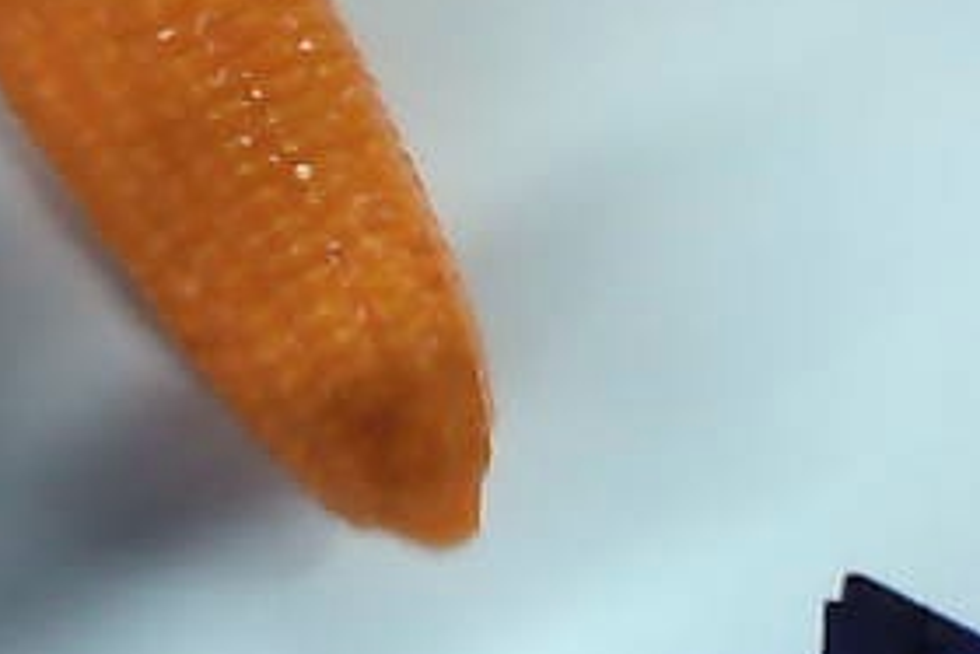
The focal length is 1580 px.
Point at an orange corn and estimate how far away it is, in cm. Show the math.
Position in the image: (187, 96)
Opposite edges: (73, 202), (349, 36)
Span in pixels = √((349 - 73)² + (202 - 36)²) = 322 px
Real span ≈ 4.5 cm
Depth = focal length × real span / span in pixels = 1580 × 4.5 / 322 = 22.1 cm
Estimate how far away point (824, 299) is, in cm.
26.9
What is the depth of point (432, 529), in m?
0.23
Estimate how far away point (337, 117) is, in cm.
21.9
